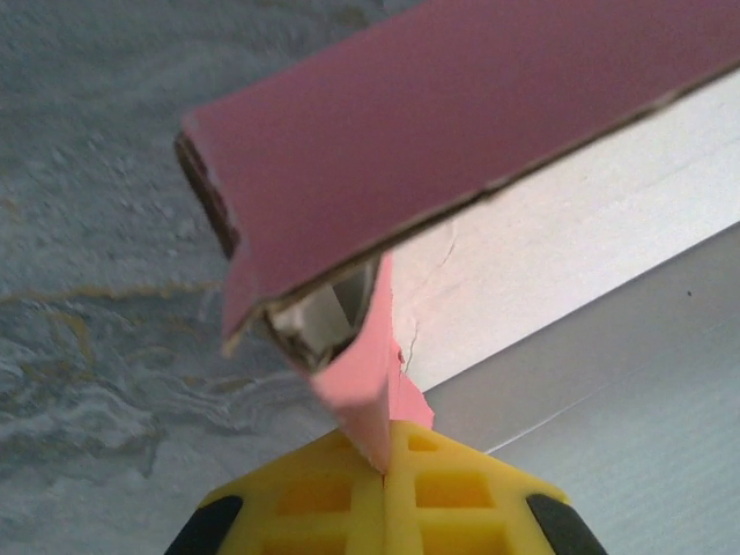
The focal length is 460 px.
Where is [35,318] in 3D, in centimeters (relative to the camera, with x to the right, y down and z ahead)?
(-11.2, 1.3, 14.8)

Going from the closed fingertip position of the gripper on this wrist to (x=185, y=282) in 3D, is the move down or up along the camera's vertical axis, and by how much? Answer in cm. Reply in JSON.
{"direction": "up", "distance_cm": 3.3}

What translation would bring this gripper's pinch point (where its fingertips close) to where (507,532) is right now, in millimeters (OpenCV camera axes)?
(15, -3, -37)

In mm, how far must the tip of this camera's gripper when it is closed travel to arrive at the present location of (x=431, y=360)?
59

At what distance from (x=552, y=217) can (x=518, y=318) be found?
0.036m

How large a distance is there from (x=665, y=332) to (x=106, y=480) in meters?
0.204

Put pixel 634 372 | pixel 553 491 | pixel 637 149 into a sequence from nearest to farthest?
pixel 553 491 < pixel 637 149 < pixel 634 372

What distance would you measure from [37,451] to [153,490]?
0.040 m

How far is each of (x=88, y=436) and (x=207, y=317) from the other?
57 millimetres

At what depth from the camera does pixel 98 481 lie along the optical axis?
0.508ft

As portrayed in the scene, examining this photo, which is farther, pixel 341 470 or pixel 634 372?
pixel 634 372

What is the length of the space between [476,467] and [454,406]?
0.289 feet

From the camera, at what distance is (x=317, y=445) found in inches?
3.10

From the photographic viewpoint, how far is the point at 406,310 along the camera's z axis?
13.5 cm

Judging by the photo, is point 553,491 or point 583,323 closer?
point 553,491

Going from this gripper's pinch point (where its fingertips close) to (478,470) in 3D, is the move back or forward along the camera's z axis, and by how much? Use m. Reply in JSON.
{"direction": "back", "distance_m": 0.023}

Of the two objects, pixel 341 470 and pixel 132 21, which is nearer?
pixel 341 470

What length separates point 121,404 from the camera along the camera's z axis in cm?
15.4

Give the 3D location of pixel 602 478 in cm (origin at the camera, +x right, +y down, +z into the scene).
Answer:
(8.3, 7.3, 16.3)

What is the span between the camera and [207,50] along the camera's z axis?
14.8 cm

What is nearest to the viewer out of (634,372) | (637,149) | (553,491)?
(553,491)

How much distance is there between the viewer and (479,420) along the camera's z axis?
15.6 centimetres

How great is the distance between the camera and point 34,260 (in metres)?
0.146

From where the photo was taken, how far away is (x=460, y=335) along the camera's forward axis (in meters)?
0.148

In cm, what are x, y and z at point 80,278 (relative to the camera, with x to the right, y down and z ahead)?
(-9.8, 0.0, 14.9)

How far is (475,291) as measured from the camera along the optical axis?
0.141 metres

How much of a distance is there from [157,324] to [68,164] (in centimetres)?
5.9
